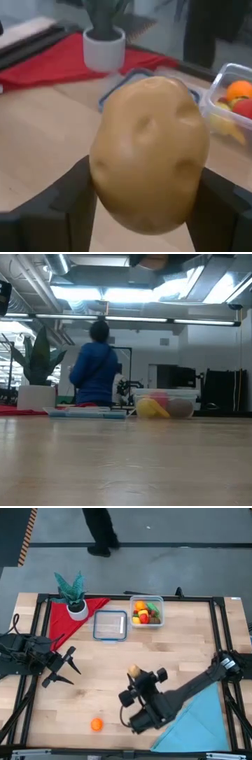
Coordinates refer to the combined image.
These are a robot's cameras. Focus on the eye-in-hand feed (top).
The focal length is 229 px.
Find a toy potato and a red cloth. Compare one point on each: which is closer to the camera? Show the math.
Toy potato: at (150, 154), depth ≈ 7.7 cm
Red cloth: at (58, 64), depth ≈ 54.8 cm
Compare the depths: 7.7 < 54.8
Closer to the camera: toy potato
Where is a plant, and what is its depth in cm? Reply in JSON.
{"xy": [105, 48], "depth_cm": 50.0}
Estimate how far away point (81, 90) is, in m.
0.490
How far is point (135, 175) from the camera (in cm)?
7.7
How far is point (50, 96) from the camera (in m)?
0.472
